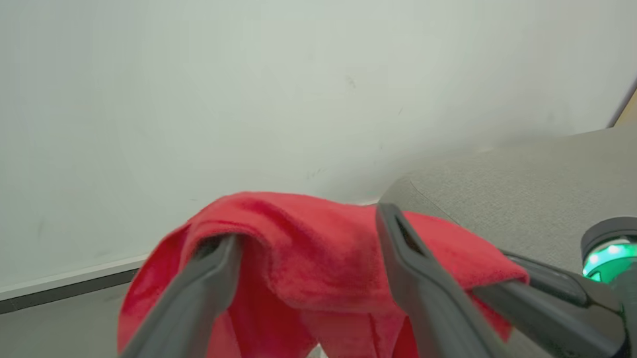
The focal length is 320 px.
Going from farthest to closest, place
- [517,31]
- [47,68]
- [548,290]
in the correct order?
[517,31] > [47,68] > [548,290]

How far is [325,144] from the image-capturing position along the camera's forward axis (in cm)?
78.4

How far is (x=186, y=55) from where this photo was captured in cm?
53.9

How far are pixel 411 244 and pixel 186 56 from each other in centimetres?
56.2

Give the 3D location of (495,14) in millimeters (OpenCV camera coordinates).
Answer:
(440, -412, 815)

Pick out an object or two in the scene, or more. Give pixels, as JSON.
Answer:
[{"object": "clothing", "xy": [304, 246]}]

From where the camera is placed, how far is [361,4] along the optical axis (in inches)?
25.24

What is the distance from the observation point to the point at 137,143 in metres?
0.57

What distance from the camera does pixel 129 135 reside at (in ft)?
1.84

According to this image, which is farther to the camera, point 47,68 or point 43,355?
point 43,355

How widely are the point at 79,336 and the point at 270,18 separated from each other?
72.2 centimetres

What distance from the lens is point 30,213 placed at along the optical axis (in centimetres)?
54.1

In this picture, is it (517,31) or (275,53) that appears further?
(517,31)

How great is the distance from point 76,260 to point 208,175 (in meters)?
0.33

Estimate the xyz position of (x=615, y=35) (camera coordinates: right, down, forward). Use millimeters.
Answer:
(1036, -500, 1125)

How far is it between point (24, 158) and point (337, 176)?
64.9 centimetres

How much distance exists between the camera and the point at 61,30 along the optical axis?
1.446ft

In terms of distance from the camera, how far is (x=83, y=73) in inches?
18.93
